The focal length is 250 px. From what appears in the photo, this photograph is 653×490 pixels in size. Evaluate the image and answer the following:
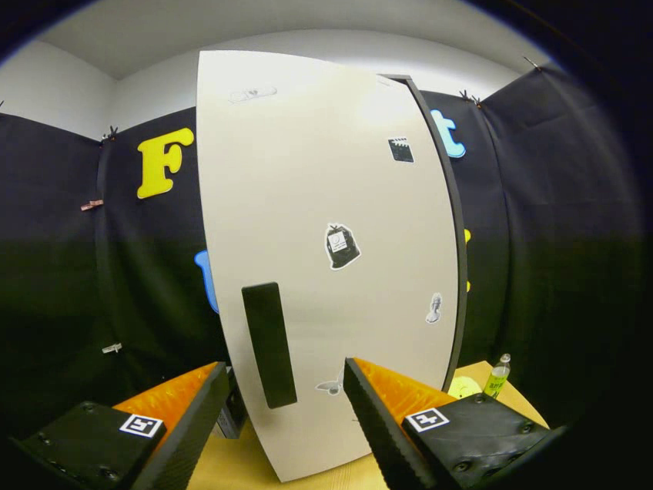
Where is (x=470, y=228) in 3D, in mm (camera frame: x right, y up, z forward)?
(588, 83, 901)

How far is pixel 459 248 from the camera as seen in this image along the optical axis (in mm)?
330

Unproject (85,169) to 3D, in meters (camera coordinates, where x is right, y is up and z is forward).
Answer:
(-0.927, 0.379, 0.608)

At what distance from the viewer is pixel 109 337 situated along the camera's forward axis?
62.4cm

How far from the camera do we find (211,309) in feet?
2.458

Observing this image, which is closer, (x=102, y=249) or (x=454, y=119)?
(x=102, y=249)

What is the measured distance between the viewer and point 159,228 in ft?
2.400

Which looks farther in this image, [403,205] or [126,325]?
[126,325]

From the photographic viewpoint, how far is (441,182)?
12.71 inches

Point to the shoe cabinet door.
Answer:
(323, 263)

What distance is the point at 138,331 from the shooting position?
2.313 feet

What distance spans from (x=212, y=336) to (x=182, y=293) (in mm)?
200

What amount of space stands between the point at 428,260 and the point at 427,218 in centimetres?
6.0

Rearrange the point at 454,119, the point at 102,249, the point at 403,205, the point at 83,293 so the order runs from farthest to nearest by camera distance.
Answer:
the point at 454,119
the point at 102,249
the point at 83,293
the point at 403,205

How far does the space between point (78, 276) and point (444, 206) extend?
1056mm

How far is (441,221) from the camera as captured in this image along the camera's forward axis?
31.8 cm

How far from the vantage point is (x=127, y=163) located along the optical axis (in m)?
0.708

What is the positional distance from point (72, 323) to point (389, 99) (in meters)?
1.084
